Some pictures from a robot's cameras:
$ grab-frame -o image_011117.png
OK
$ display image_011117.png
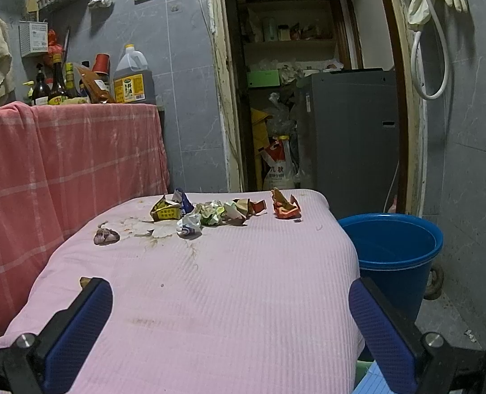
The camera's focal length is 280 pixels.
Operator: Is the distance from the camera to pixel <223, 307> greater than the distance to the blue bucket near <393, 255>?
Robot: Nope
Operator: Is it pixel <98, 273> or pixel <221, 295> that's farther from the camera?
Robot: pixel <98, 273>
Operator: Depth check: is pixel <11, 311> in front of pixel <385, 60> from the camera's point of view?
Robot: Yep
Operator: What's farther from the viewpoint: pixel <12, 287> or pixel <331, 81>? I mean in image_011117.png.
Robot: pixel <331, 81>
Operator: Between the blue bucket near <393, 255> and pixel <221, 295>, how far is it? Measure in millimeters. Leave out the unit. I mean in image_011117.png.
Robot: 540
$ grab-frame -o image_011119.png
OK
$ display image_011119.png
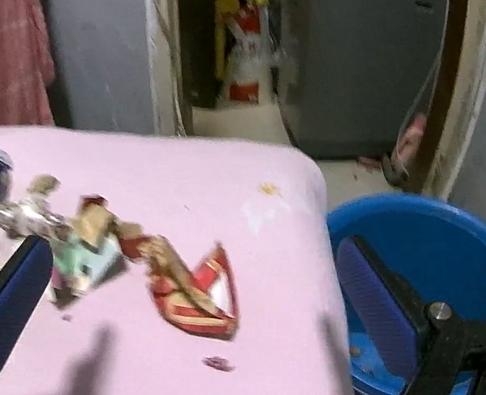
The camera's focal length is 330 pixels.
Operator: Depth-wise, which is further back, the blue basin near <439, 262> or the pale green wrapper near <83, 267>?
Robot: blue basin
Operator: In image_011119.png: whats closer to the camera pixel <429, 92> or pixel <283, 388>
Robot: pixel <283, 388>
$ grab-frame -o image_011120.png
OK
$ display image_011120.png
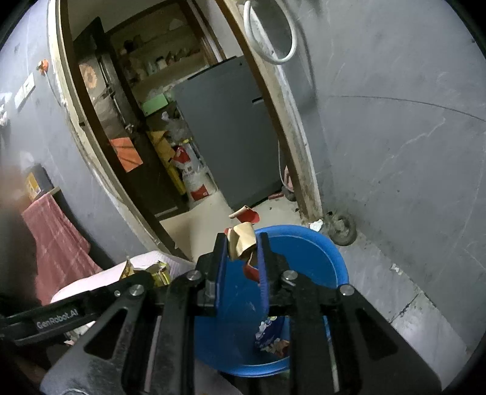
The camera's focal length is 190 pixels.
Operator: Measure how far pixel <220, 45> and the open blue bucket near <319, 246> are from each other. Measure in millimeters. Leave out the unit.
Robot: 1738
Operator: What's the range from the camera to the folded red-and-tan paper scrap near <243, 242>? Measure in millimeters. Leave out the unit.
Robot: 115
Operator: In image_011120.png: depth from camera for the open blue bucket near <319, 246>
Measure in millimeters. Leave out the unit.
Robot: 272
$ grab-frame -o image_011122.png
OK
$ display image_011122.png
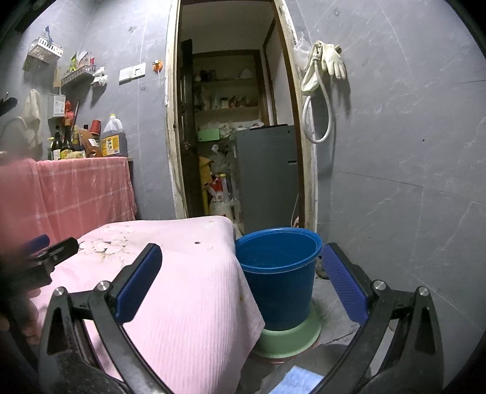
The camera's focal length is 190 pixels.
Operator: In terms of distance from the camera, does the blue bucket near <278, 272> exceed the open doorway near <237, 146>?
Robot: Nope
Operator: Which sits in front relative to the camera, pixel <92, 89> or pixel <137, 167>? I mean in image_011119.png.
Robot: pixel <137, 167>
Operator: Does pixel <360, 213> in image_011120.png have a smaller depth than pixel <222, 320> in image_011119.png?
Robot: Nope
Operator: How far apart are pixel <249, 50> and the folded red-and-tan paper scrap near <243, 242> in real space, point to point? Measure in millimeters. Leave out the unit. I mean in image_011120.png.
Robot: 710
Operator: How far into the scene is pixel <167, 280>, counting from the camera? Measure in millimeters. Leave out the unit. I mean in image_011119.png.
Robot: 151
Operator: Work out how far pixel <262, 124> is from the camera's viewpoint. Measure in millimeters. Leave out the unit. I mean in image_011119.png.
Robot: 1409
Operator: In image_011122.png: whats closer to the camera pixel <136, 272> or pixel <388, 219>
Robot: pixel <136, 272>
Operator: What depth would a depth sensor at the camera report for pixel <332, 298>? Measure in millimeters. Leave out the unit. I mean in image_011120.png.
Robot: 65
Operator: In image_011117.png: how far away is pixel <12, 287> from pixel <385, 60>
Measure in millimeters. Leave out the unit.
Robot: 1850
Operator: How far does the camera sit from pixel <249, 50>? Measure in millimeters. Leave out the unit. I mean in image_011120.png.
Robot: 548
